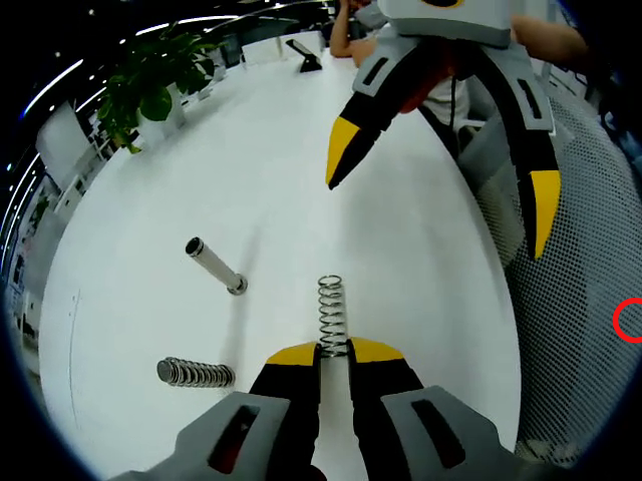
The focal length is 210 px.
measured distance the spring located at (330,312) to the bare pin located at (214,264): 3.2 inches.
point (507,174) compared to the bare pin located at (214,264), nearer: The bare pin located at (214,264).
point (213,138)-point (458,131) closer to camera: Point (213,138).
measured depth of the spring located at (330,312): 5.4 inches.
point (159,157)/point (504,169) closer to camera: Point (504,169).
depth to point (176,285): 6.2 inches.
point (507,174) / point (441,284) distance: 5.7 inches.
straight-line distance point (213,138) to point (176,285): 10.9 inches.
